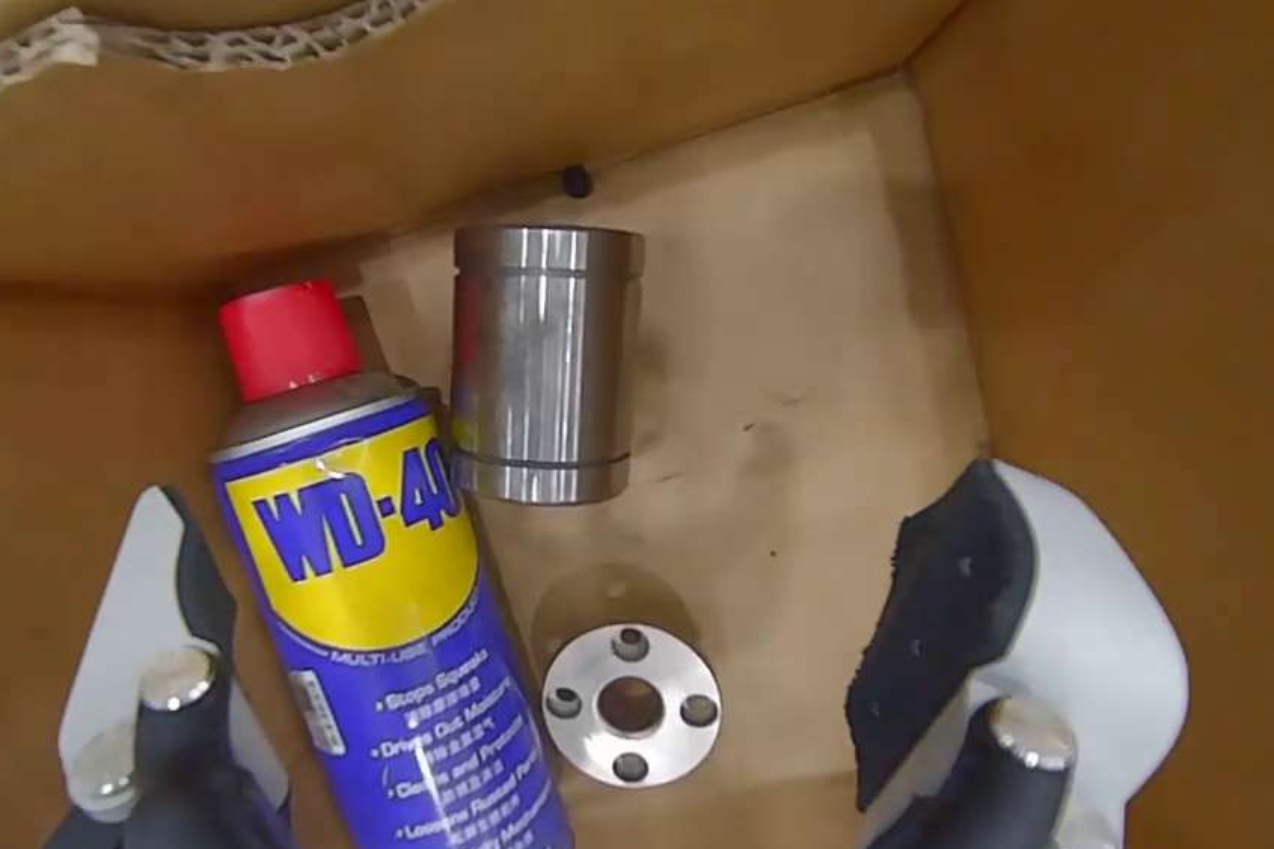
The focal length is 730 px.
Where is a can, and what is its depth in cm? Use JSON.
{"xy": [394, 605], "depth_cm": 18.7}
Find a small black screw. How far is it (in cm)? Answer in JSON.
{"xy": [578, 175], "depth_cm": 20.6}
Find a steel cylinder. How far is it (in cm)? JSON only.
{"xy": [539, 365], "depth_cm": 17.7}
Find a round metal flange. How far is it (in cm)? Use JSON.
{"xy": [633, 706], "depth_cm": 22.9}
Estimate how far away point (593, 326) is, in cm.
17.7
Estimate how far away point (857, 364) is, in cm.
21.5
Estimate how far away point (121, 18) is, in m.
0.08
